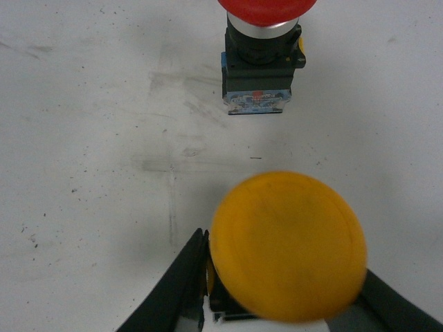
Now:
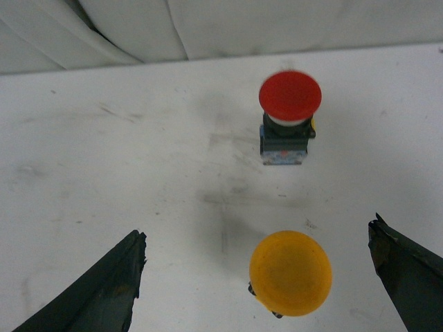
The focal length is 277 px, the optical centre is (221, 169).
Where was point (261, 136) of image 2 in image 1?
[223, 69]
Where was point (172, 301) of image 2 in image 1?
[97, 321]
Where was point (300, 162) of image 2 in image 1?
[281, 110]
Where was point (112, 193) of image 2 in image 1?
[5, 163]
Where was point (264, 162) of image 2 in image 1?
[229, 112]
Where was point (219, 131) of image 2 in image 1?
[164, 68]
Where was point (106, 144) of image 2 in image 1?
out of view
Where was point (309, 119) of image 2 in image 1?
[296, 30]
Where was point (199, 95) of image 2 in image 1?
[135, 17]
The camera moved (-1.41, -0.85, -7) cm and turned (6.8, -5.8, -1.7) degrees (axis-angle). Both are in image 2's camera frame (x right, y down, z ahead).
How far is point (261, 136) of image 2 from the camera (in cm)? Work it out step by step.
Same point in image 1: (223, 69)
Lens distortion: small
With the camera's turn undone = (223, 69) rotated by (-6.8, 5.8, 1.7) degrees = (253, 105)
Parallax in y = 105 - 136 = -31 px
Pixels from centre = 105 - 169 = -64 px
Depth = (focal length × move down - pixels from centre × move ahead) / parallax = (277 × (-0.85) - (-64) × (-7)) / (-31) = (-235.45 - 448) / (-31) = -683.45 / (-31) = 22.0 cm
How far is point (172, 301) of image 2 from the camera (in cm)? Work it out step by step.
Same point in image 1: (97, 321)
Lens distortion: small
With the camera's turn undone = (97, 321) rotated by (-6.8, 5.8, 1.7) degrees = (117, 356)
Parallax in x = 117 - 172 = -55 px
Pixels from centre = 117 - 221 = -104 px
Depth = (focal length × move right - pixels from centre × move ahead) / parallax = (277 × (-1.41) - (-104) × (-7)) / (-55) = (-390.57 - 728) / (-55) = -1118.57 / (-55) = 20.3 cm
